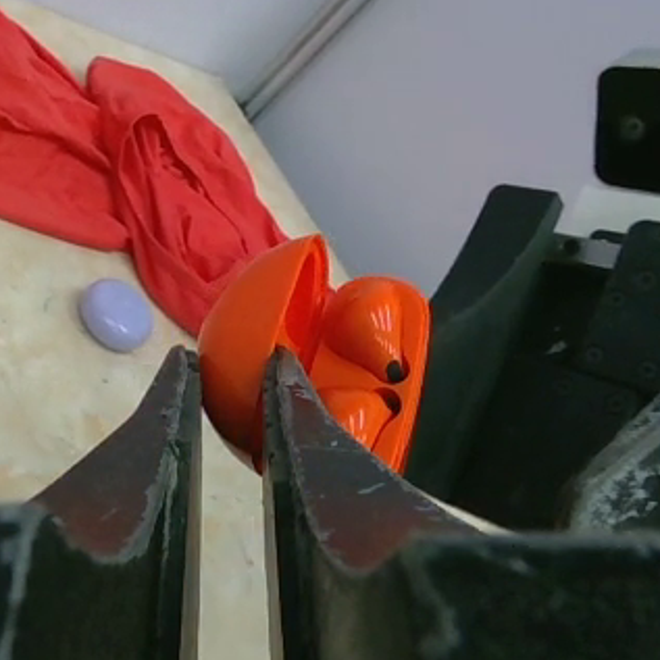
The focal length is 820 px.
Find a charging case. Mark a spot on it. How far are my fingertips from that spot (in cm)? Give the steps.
Where the fingertips would meet: at (236, 370), depth ≈ 14.9 cm
Charging case: at (250, 338), depth ≈ 14.1 cm
Forward = object depth − fingertip depth = 14.1 − 14.9 = -0.8 cm
Right of the fingertips ≈ 0.2 cm
Down from the fingertips ≈ -0.7 cm
Straight-line distance = √(forward² + right² + down²) = √((-0.8)² + 0.2² + (-0.7)²) = 1.1 cm
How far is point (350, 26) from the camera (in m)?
0.94
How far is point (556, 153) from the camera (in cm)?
79.1
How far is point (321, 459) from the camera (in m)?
0.10
